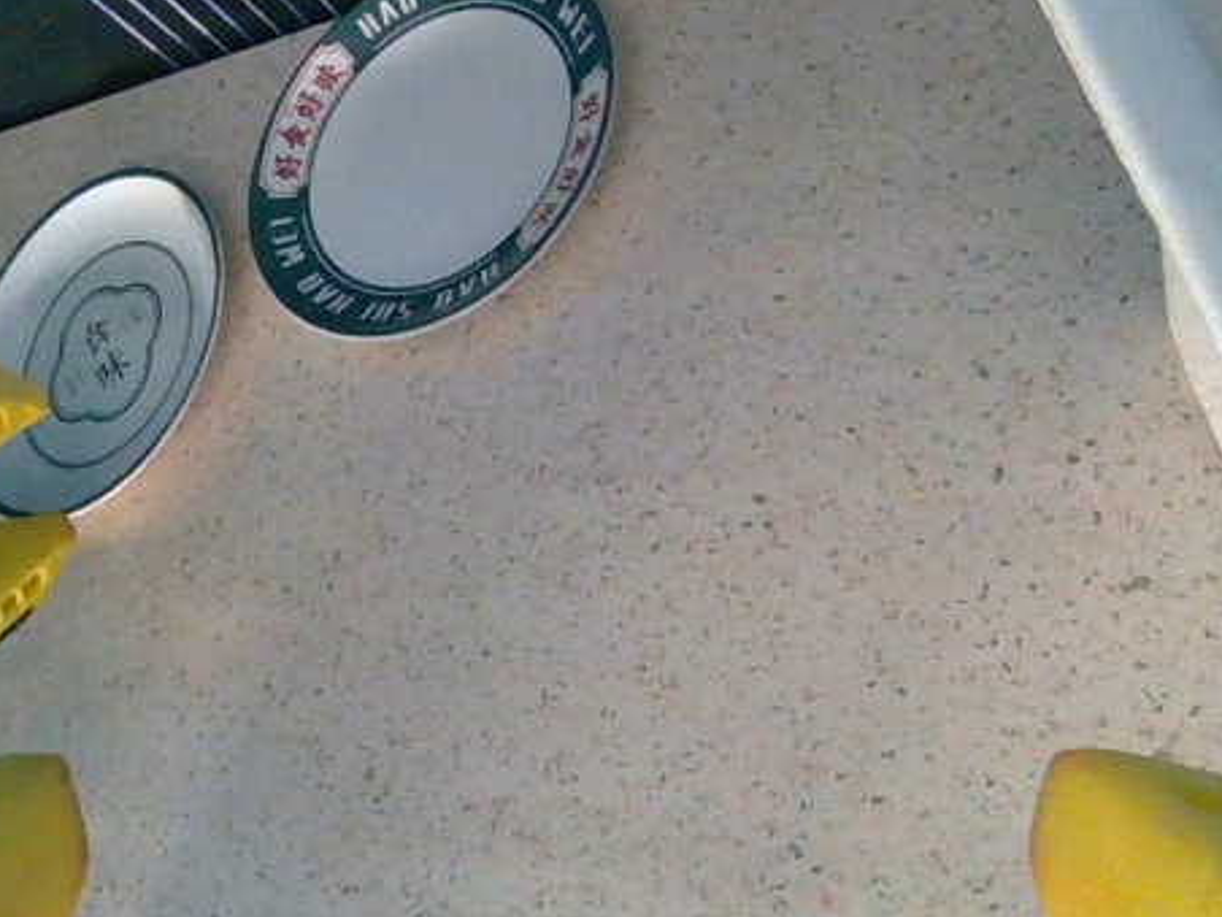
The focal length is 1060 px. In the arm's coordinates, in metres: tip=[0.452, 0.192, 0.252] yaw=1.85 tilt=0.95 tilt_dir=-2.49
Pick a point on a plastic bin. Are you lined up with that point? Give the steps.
Plastic bin: pixel (1144, 106)
Spot straight below the gripper: (951, 834)
Error right in the image ≈ 0.065 m
Error up in the image ≈ 0.090 m
Image right, in the arm's axes = (cos(yaw), sin(yaw)) = (cos(1.85), sin(1.85)) = (-0.276, 0.961)
Image up, in the arm's axes = (-sin(yaw), cos(yaw)) = (-0.961, -0.276)
Move = error right · image right + error up · image up = 0.065 · (-0.276, 0.961) + 0.090 · (-0.961, -0.276) = (-0.104, 0.038) m
Target = tip + move = (0.452, 0.192) + (-0.104, 0.038) = (0.348, 0.230) m
Distance to move = √((-0.104)² + 0.038²) = 0.111 m
Lined up (within 0.02 m)? 0.111 ≥ 0.02, so no
